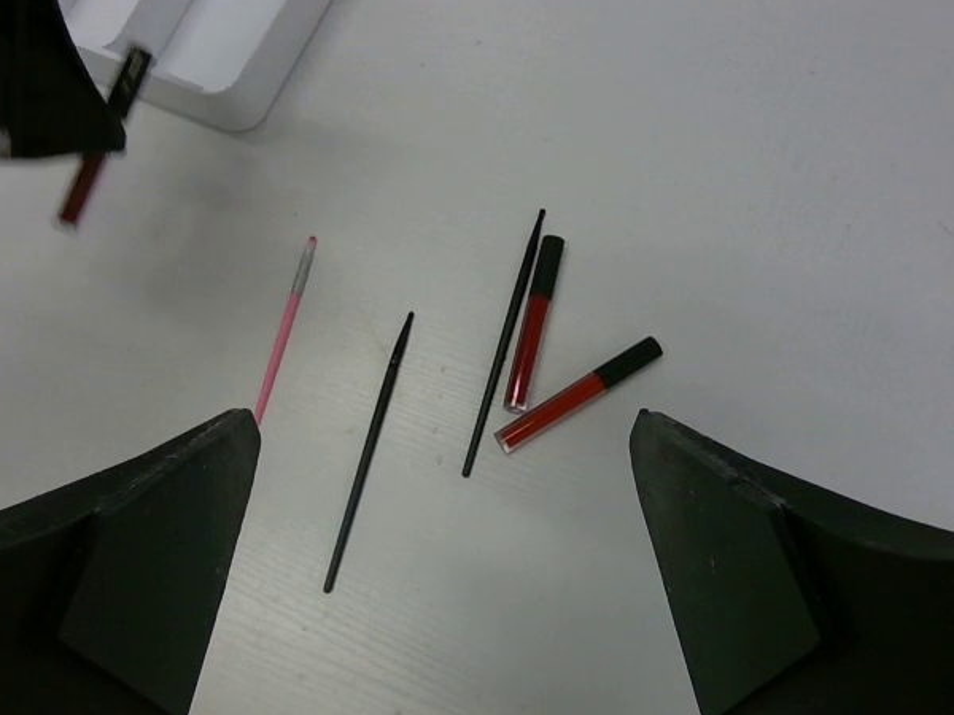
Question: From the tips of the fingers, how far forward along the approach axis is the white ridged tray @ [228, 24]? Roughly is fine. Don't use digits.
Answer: fourteen inches

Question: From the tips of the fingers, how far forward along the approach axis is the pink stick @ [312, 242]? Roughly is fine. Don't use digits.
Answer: eight inches

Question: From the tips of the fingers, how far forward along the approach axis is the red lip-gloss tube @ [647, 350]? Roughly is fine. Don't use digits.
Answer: five inches

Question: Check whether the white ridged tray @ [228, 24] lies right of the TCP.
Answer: no

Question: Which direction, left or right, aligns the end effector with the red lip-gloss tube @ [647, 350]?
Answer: right

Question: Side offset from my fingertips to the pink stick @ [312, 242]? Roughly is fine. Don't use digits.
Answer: three inches left

